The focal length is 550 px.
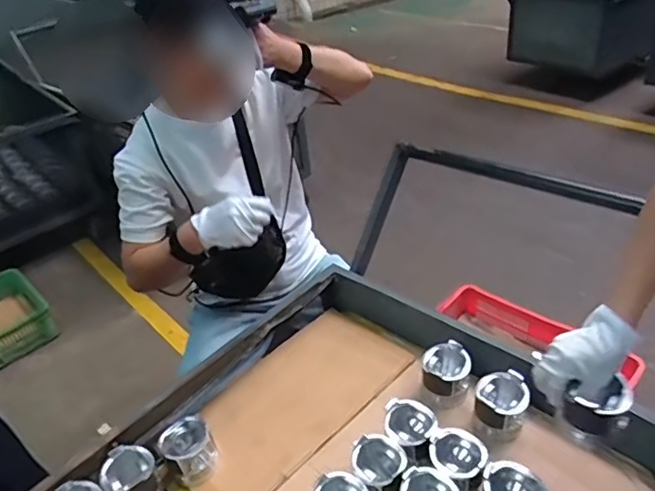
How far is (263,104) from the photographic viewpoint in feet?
4.00

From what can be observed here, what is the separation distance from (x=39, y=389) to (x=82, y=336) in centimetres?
24.0

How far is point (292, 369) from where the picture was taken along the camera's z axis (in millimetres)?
1076

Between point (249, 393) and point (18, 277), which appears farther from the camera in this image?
point (18, 277)

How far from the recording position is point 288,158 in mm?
1313

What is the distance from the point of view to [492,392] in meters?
0.97

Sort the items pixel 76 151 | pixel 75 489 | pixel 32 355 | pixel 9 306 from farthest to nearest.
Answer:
pixel 76 151, pixel 9 306, pixel 32 355, pixel 75 489

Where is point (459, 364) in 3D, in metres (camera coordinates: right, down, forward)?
(0.243, 0.219, 1.007)

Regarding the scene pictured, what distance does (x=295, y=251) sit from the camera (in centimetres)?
136.4

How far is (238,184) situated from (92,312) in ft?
4.38

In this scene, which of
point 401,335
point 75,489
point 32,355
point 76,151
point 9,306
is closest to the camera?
point 75,489

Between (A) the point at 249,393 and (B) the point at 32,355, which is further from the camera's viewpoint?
(B) the point at 32,355

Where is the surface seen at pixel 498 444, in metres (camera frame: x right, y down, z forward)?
(0.290, 0.338, 0.933)

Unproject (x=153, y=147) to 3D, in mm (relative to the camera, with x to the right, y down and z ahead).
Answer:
(-346, -195, 1092)

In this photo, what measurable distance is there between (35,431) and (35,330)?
1.527 feet

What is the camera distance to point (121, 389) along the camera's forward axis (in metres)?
2.18

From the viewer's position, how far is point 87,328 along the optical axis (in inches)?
86.02

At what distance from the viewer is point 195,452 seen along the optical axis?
0.90 metres

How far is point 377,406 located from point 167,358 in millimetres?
1464

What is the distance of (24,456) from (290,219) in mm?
728

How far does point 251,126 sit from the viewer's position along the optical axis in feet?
4.00

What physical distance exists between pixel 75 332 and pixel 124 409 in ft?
1.19

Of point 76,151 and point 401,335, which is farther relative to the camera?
point 76,151
